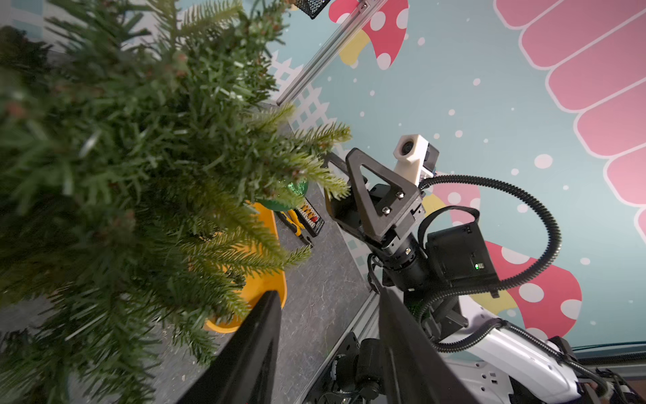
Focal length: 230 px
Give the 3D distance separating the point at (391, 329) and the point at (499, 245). 68.0 centimeters.
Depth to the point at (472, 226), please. 25.4 centimeters.
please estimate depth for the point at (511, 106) 52.8 centimeters.
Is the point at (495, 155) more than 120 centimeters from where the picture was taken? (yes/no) No.
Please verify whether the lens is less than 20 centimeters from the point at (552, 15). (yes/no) No.
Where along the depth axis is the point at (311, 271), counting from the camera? 62.9 centimeters.
